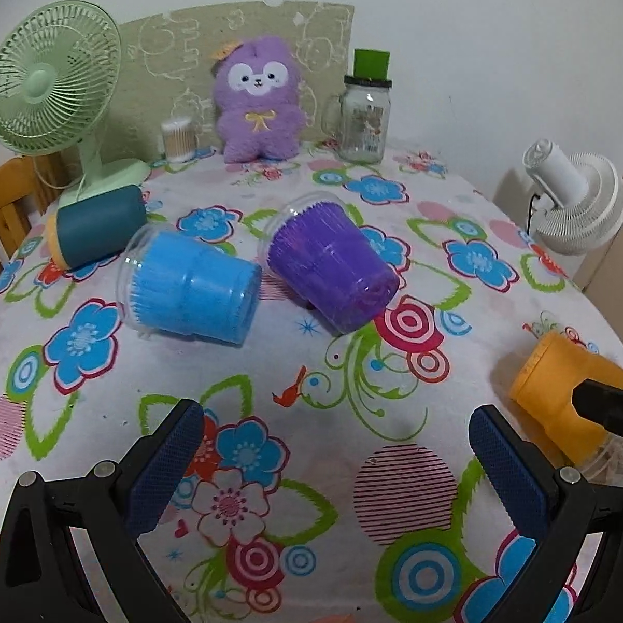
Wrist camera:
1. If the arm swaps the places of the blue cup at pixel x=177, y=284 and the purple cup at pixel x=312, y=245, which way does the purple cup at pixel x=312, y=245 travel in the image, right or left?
left
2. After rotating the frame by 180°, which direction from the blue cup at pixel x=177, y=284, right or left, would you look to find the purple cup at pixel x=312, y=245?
left
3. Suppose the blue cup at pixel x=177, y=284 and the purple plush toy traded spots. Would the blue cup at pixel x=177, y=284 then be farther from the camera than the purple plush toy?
yes
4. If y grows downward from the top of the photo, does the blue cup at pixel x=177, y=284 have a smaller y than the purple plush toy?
no
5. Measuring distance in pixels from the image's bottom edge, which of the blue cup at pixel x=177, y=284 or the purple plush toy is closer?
the blue cup
